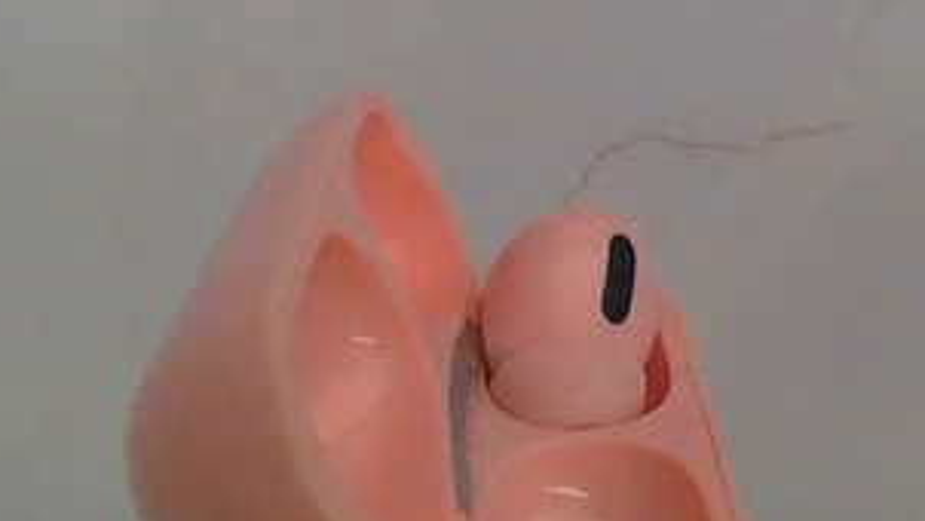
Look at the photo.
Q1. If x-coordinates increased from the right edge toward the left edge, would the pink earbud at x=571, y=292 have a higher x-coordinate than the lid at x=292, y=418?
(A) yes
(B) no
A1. B

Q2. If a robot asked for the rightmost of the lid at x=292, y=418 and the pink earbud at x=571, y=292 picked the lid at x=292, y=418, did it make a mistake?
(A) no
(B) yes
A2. B

